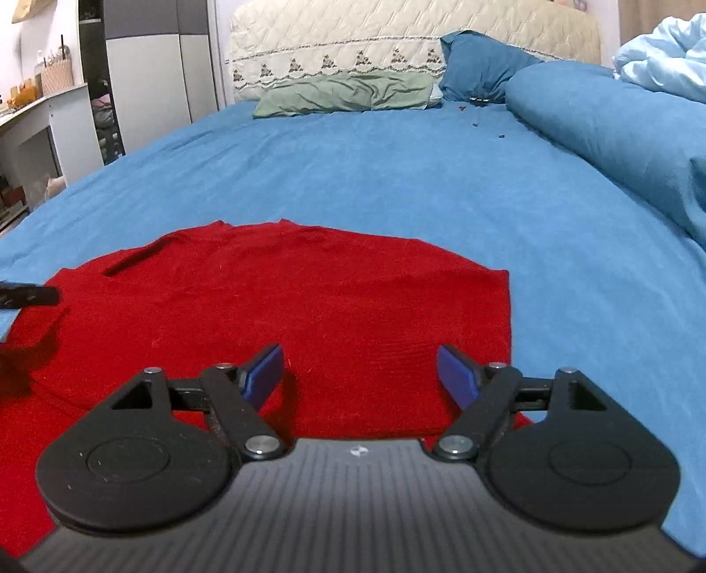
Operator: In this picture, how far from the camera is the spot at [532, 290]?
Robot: 22.1 centimetres.
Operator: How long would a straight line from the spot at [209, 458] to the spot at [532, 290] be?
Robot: 23.4 centimetres.
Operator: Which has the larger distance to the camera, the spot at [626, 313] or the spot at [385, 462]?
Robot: The spot at [626, 313].
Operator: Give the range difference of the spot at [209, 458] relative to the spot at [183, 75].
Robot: -111.5 centimetres.
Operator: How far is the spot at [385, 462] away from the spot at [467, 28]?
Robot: 146.7 centimetres.
